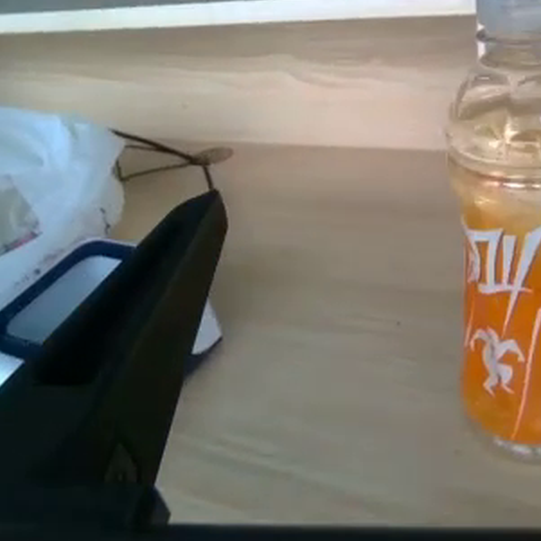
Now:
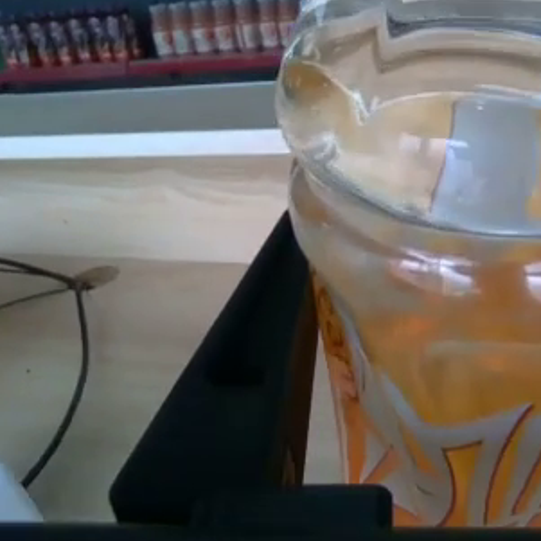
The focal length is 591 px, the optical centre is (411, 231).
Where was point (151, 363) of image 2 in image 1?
[276, 218]
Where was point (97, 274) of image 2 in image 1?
[214, 153]
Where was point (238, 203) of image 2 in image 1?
[346, 87]
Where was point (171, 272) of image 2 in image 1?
[281, 152]
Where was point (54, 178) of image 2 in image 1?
[178, 63]
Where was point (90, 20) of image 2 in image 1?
out of view
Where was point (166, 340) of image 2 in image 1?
[286, 202]
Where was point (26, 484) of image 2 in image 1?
hidden
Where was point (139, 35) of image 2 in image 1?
out of view
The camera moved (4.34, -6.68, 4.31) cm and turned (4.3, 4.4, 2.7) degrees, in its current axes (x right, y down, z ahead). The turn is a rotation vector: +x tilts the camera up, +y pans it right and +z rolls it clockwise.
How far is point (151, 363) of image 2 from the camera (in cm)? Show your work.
Same point in image 1: (276, 218)
Lens distortion: small
Without the rotation = (276, 218) rotated by (-4.3, -4.4, -2.7) degrees = (228, 270)
Disparity in y = 270 - 363 = -93 px
Pixels from centre = 270 - 231 = 39 px
Depth = (focal length · move down - pixels from centre · move ahead) / disparity = (591 · (-6.68) - 39 · 4.31) / (-93) = (-3947.88 - 168.09) / (-93) = -4115.97 / (-93) = 44.3 cm
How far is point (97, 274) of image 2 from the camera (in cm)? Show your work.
Same point in image 1: (214, 153)
Lens distortion: small
Without the rotation = (214, 153) rotated by (-4.3, -4.4, -2.7) degrees = (161, 207)
Disparity in y = 207 - 274 = -67 px
Pixels from centre = 207 - 231 = -24 px
Depth = (focal length · move down - pixels from centre · move ahead) / disparity = (591 · (-6.68) - (-24) · 4.31) / (-67) = (-3947.88 - (-103.44)) / (-67) = -3844.44 / (-67) = 57.4 cm
